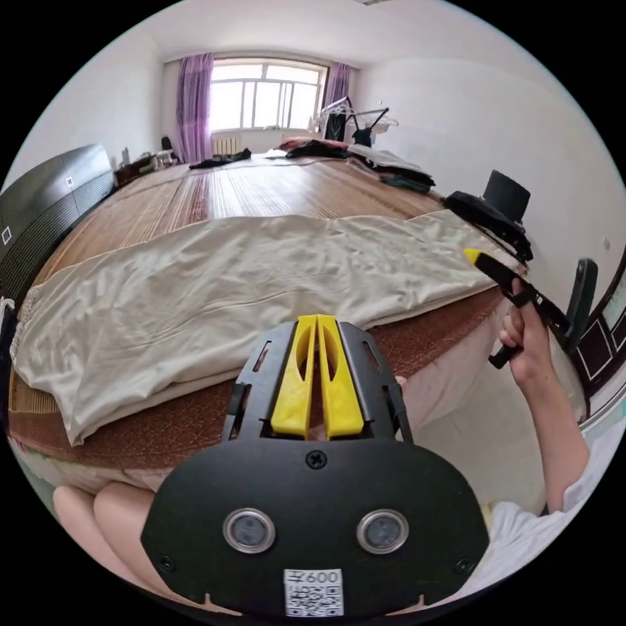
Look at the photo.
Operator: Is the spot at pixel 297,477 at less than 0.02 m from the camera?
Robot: no
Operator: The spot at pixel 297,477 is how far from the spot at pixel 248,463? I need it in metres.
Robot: approx. 0.015 m
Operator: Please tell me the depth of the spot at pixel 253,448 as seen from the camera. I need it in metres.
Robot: approx. 0.048 m
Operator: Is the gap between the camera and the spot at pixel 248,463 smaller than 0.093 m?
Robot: yes
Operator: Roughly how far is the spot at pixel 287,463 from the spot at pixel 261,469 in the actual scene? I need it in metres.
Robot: approx. 0.008 m
